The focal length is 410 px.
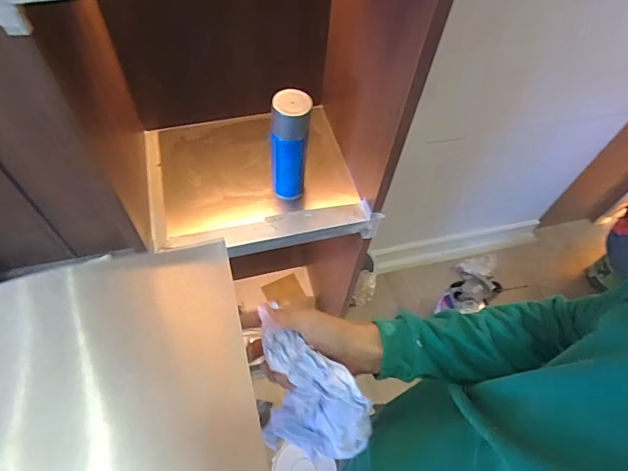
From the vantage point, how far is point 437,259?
1.747 m

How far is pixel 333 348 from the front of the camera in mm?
424

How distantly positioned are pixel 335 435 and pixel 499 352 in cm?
19.1

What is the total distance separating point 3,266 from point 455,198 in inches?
57.64

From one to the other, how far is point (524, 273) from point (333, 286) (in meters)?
0.843

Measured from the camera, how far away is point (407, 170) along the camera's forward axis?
1.316m

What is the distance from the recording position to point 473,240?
176.8 centimetres

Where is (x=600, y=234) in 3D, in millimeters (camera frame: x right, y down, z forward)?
(1293, -7, 1936)

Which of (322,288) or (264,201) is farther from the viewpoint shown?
(322,288)

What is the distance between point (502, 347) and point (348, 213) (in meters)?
0.405

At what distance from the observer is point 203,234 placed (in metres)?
0.728

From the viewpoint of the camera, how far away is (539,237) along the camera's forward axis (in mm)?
1881

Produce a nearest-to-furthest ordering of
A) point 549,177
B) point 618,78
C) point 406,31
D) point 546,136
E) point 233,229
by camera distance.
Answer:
1. point 406,31
2. point 233,229
3. point 618,78
4. point 546,136
5. point 549,177

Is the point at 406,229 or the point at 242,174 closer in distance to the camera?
the point at 242,174

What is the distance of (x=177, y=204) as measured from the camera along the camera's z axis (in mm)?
754

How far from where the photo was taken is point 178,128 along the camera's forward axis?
2.831 ft

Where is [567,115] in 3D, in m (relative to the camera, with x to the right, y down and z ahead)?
(0.806, -0.383, 1.354)

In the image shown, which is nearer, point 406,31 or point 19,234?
point 406,31

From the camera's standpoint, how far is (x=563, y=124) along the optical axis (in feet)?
4.558

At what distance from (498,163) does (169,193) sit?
1.156m

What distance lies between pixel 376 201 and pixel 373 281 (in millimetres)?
667

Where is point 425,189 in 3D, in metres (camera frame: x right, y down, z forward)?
(0.380, -0.159, 1.423)

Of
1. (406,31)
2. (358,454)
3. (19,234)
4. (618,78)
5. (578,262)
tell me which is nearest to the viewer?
(358,454)
